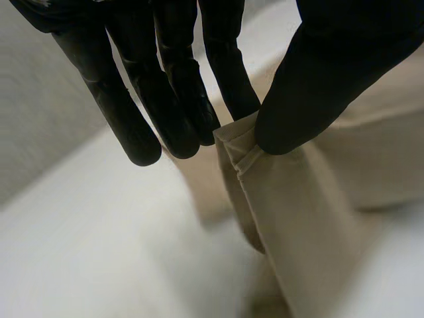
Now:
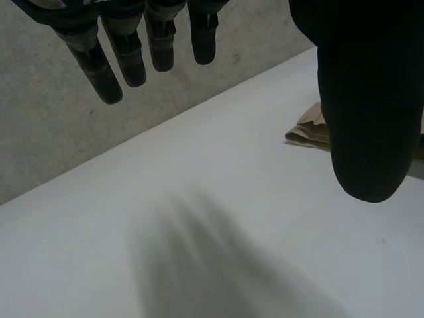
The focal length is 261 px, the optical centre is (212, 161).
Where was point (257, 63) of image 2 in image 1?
[199, 46]
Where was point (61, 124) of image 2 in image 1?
[26, 137]
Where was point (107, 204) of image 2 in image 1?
[93, 201]
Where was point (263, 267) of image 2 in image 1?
[212, 224]
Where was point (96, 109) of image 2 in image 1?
[57, 117]
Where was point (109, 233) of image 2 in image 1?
[101, 224]
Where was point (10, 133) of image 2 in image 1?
out of view
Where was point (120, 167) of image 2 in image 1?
[95, 168]
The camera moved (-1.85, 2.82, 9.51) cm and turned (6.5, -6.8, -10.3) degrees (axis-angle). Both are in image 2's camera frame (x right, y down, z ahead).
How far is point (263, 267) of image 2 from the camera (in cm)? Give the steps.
In image 1: (212, 224)
Lens distortion: small
Corrected for the turn = (212, 224) rotated by (-6.5, 6.8, 10.3) degrees = (229, 258)
Shift in x = 229 - 263 = -34 px
Pixels from centre = 229 - 212 = 17 px
Depth = (focal length * move right - pixels from centre * move ahead) / shift = (261 * (-1.85) - 17 * 9.51) / (-34) = (-482.85 - 161.67) / (-34) = -644.52 / (-34) = 19.0 cm
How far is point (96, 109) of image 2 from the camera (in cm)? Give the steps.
In image 1: (57, 117)
Lens distortion: small
Corrected for the turn = (57, 117) rotated by (-6.5, 6.8, 10.3) degrees = (105, 126)
Shift in y = 126 - 109 = 17 px
Pixels from centre = 126 - 161 = -35 px
Depth = (focal length * move down - pixels from centre * move ahead) / shift = (261 * 2.82 - (-35) * 9.51) / 17 = (736.02 - (-332.85)) / 17 = 1068.87 / 17 = 62.9 cm
